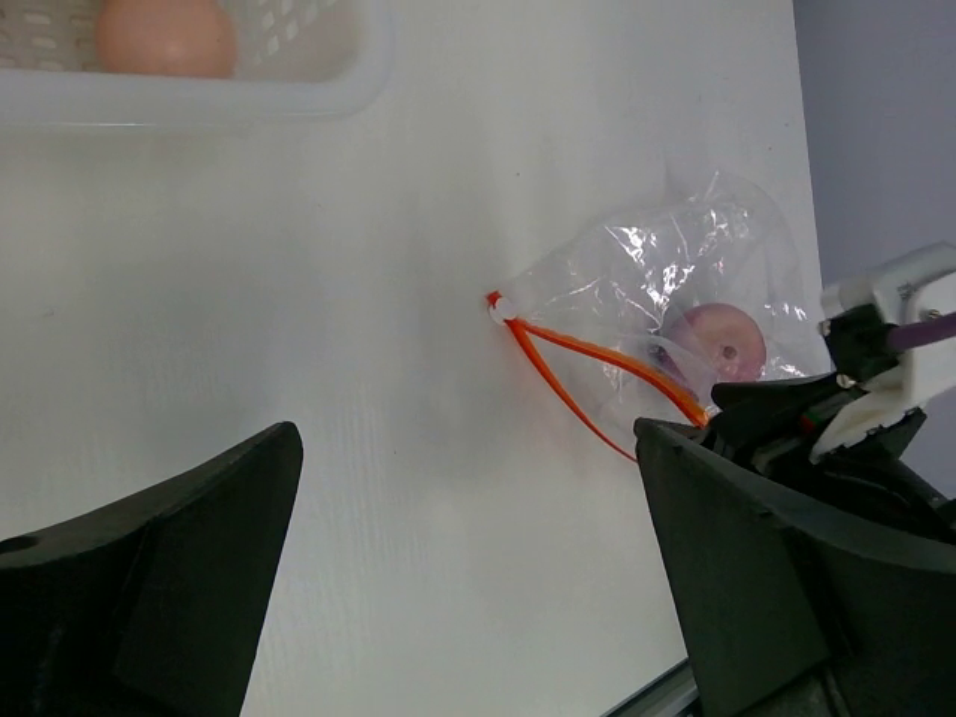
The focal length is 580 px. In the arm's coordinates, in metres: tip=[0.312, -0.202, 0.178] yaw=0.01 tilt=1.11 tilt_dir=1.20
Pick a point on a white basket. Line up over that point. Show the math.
White basket: pixel (314, 56)
Going straight down, the gripper lands at: (265, 432)
Gap right in the picture ≈ -0.014 m, ignoring height (the point only appears right of the landing spot because of the viewpoint)
Gap up in the picture ≈ 0.147 m
Picture right, in the arm's axes = (cos(yaw), sin(yaw)) = (cos(0.01), sin(0.01)) = (1.000, 0.010)
Picture up, in the arm's axes = (-sin(yaw), cos(yaw)) = (-0.010, 1.000)
Move = gap right · picture right + gap up · picture up = -0.014 · (1.000, 0.010) + 0.147 · (-0.010, 1.000) = (-0.015, 0.147) m
Target = tip + move = (0.312, -0.202) + (-0.015, 0.147) = (0.297, -0.055) m
Length of the move = √((-0.015)² + 0.147²) = 0.148 m
Already lined up (within 0.02 m)? 0.148 ≥ 0.02, so no
